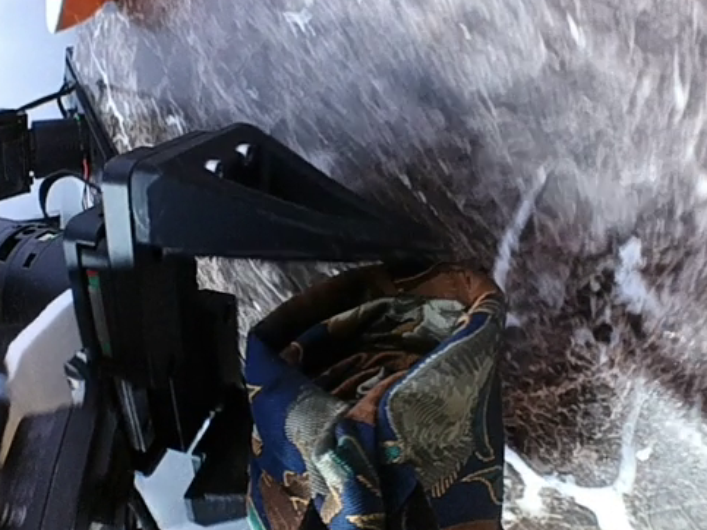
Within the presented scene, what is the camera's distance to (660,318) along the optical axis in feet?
0.35

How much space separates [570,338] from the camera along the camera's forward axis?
0.415 ft

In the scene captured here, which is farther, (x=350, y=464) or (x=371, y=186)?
(x=371, y=186)

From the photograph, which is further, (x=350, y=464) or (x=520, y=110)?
(x=520, y=110)

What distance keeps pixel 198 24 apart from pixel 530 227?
0.23 m

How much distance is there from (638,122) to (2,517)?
0.16 metres

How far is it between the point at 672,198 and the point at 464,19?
0.08m

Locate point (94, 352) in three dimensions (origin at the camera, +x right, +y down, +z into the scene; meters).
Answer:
(-0.078, 0.026, 0.135)

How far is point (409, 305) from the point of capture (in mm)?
131

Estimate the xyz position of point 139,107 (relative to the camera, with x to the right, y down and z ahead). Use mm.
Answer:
(-164, -119, 348)

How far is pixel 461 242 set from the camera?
0.15m

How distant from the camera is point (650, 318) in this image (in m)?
0.11

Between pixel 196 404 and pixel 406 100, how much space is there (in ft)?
0.45

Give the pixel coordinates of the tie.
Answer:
(379, 431)

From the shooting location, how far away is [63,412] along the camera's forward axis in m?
0.10

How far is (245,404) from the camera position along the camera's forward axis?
205 mm

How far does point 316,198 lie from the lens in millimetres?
148

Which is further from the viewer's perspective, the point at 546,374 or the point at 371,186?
the point at 371,186
